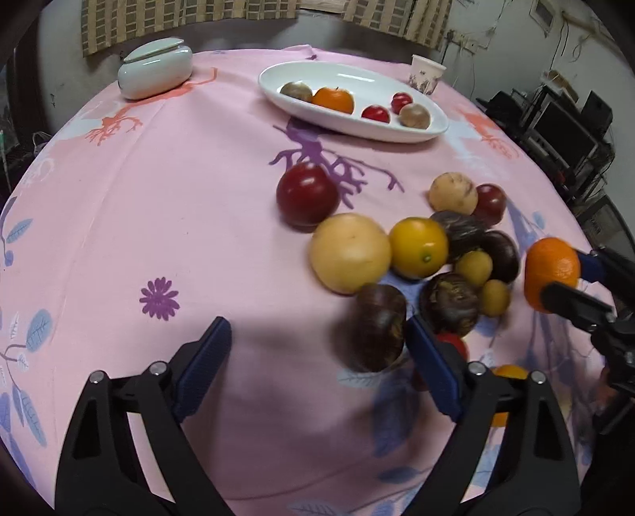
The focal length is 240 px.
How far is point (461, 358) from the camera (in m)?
0.075
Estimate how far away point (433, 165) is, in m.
0.232
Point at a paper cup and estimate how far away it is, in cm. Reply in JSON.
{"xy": [427, 74], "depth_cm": 33.9}
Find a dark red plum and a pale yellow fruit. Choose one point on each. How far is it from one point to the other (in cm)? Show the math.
Dark red plum: at (308, 195), depth: about 13.8 cm
Pale yellow fruit: at (349, 252), depth: about 12.1 cm
Difference across the image: about 3.9 cm
Depth difference = 13.8 - 12.1 = 1.7 cm
Distance = sqrt(difference across the image^2 + depth difference^2) = sqrt(3.9^2 + 1.7^2) = 4.3 cm
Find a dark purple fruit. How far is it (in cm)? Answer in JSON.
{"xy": [375, 330], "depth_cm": 9.7}
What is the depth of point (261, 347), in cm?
11.4
